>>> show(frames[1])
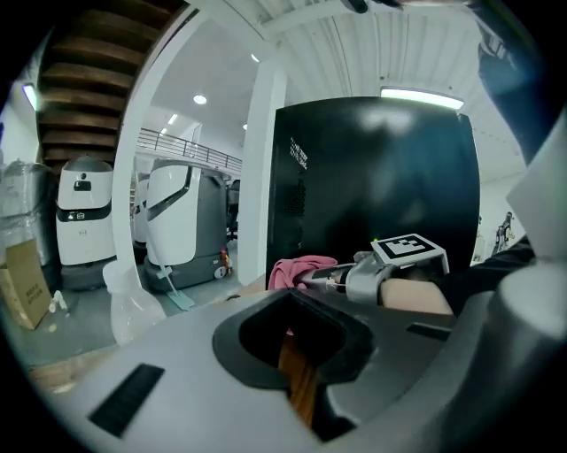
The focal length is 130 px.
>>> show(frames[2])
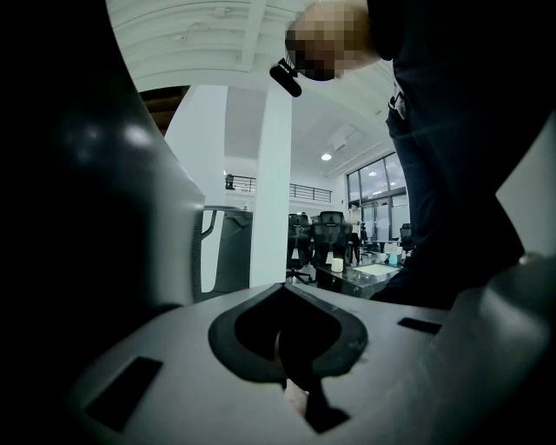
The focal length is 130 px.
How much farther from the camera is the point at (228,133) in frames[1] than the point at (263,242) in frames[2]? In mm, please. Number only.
5089

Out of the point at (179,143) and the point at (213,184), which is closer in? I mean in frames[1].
point at (213,184)

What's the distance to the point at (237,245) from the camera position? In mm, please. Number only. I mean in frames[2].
1143

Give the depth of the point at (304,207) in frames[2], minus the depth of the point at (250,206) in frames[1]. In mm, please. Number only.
6089

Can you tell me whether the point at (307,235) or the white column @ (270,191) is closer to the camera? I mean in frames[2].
white column @ (270,191)

